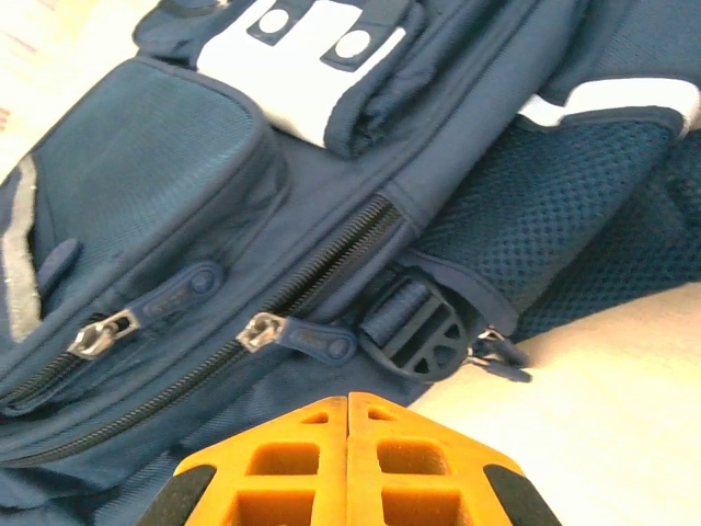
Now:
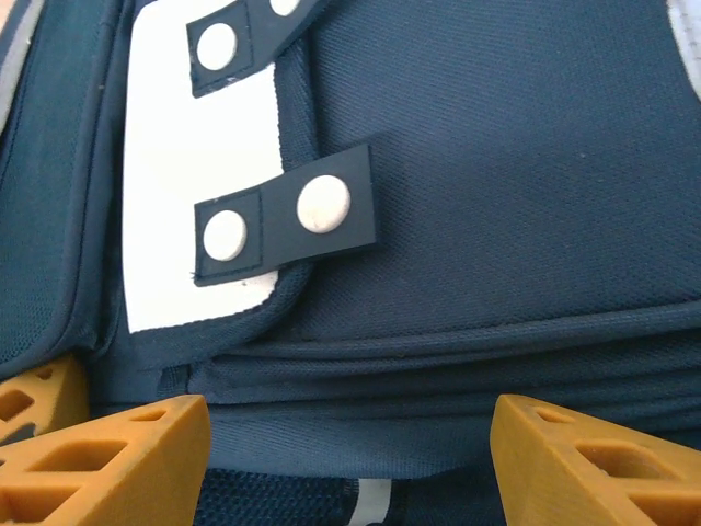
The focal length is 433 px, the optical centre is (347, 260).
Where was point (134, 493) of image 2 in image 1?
on the gripper
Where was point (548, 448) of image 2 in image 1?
on the gripper
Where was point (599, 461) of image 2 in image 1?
on the gripper
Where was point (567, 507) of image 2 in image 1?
on the gripper
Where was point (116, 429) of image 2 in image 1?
on the gripper
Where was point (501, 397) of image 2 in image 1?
on the gripper
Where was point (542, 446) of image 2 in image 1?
on the gripper
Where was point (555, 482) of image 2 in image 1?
on the gripper
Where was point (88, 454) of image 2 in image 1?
on the gripper
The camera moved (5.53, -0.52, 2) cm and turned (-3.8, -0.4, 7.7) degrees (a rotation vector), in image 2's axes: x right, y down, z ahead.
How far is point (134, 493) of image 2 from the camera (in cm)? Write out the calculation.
Same point in image 1: it moves with the camera, so can't triangulate
Depth by eye ≈ 6.4 cm
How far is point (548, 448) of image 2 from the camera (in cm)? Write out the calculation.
Same point in image 1: it moves with the camera, so can't triangulate
Depth by eye ≈ 6.9 cm
